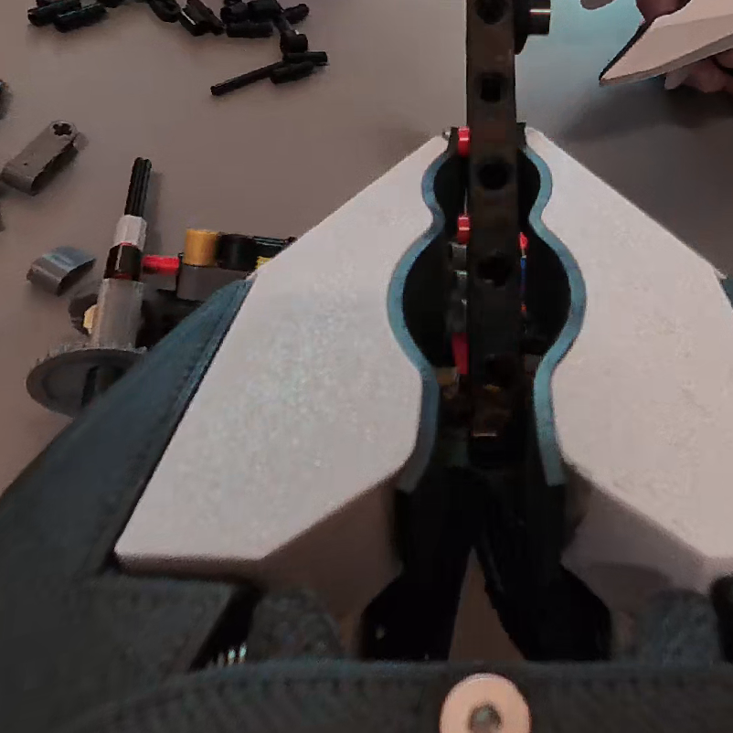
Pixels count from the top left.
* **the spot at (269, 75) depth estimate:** 25.3 cm
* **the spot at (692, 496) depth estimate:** 6.8 cm
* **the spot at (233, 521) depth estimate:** 7.4 cm
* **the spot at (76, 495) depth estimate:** 7.8 cm
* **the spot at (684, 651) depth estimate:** 5.8 cm
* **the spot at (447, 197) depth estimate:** 12.0 cm
